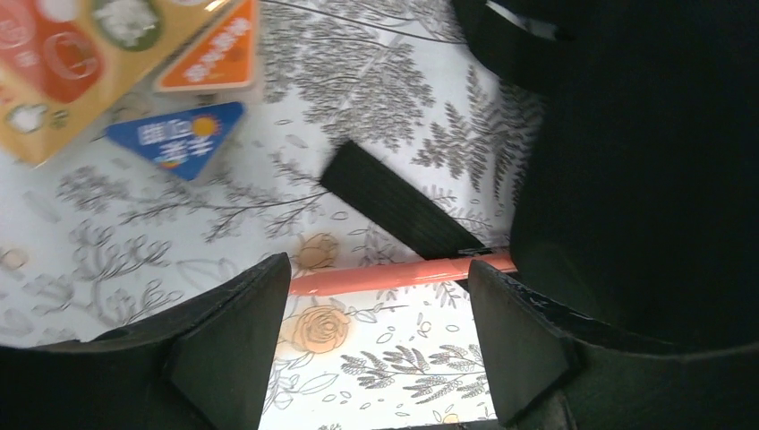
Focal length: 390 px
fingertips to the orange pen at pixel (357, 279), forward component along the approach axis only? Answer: roughly 1.5 cm
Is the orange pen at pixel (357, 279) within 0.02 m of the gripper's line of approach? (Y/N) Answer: N
